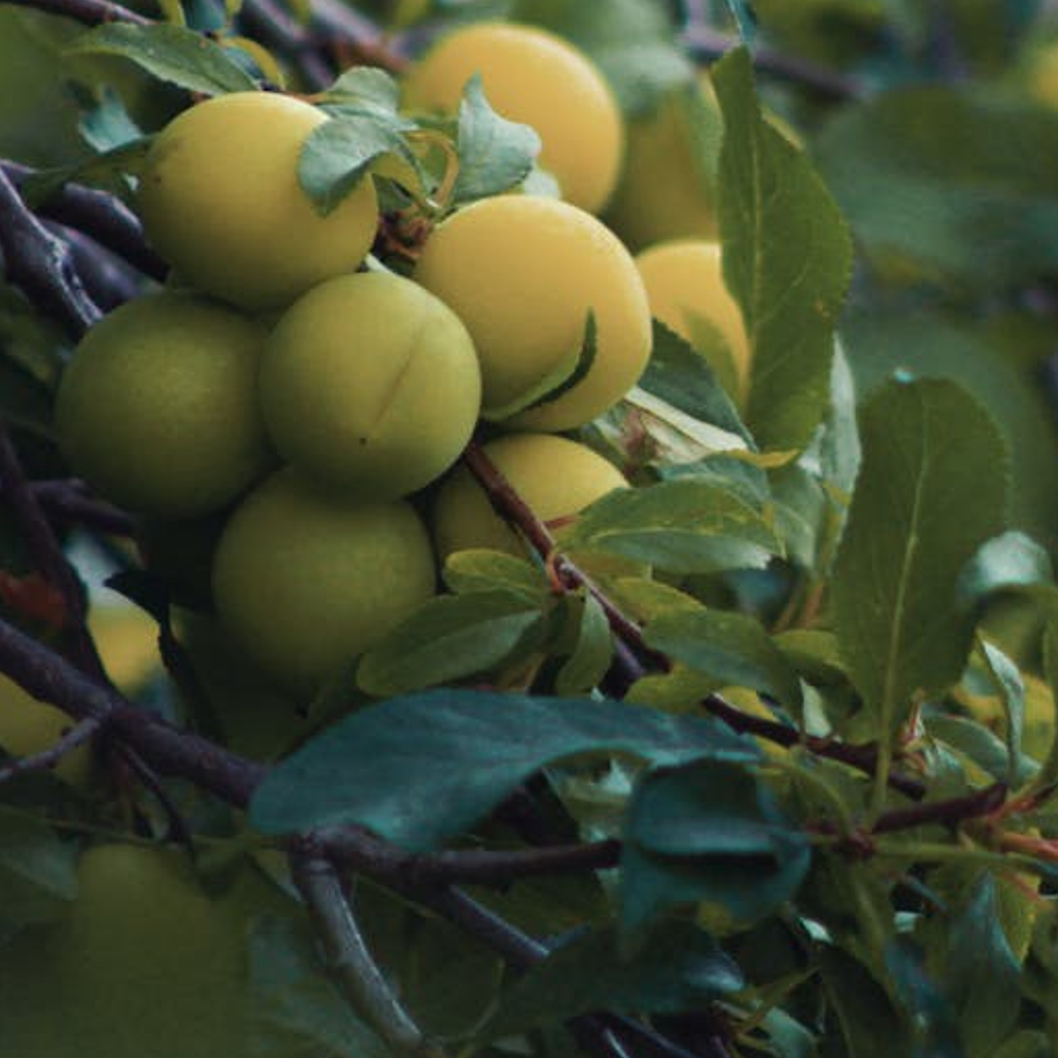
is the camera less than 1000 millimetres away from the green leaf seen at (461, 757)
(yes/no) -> Yes
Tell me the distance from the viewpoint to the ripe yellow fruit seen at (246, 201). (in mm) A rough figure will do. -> 497 millimetres
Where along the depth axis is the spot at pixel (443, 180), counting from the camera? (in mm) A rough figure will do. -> 536 millimetres
